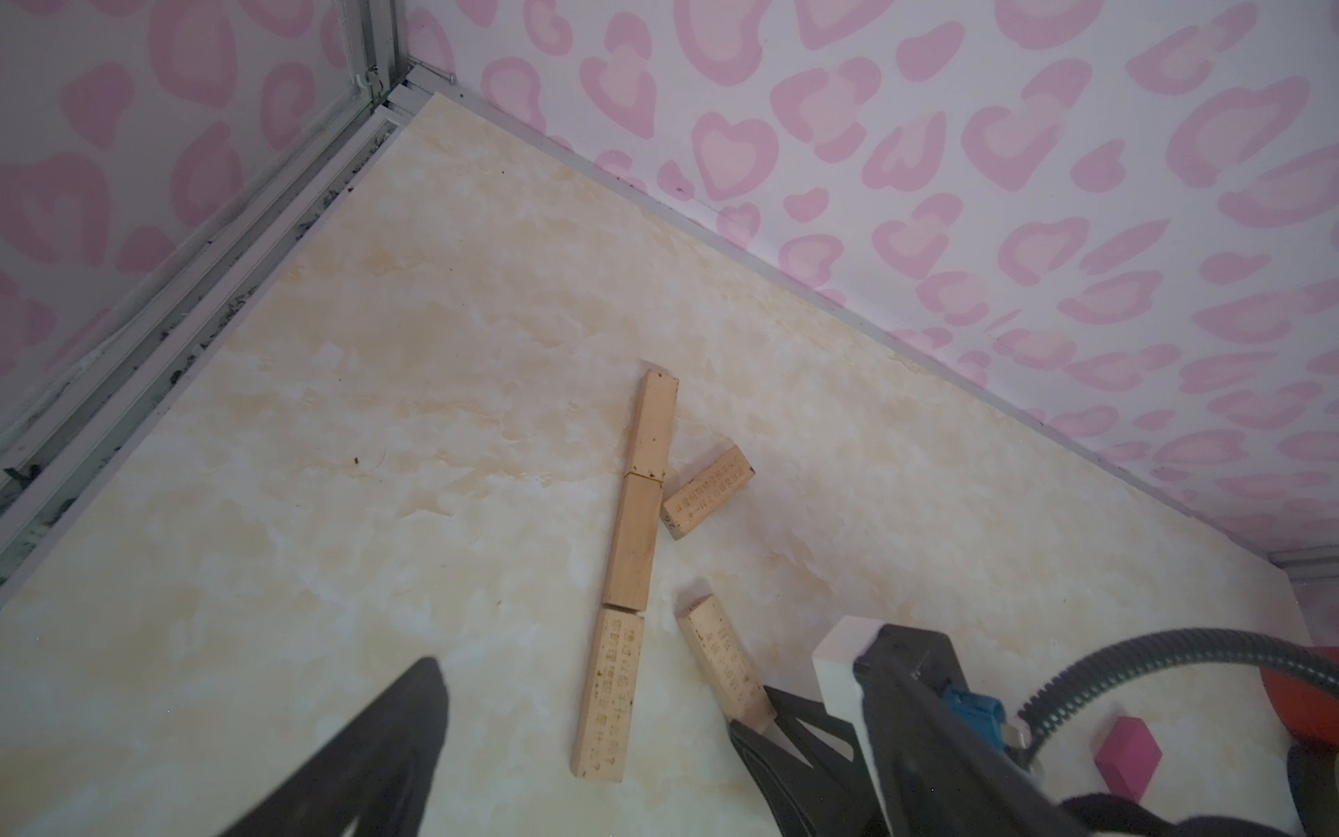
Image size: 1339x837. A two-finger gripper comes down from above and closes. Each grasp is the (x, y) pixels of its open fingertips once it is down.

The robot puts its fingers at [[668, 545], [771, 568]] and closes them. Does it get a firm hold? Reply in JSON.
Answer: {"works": false, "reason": "slips"}

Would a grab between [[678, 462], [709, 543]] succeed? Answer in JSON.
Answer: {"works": true}

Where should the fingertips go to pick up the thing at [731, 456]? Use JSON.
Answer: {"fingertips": [[595, 534], [692, 560]]}

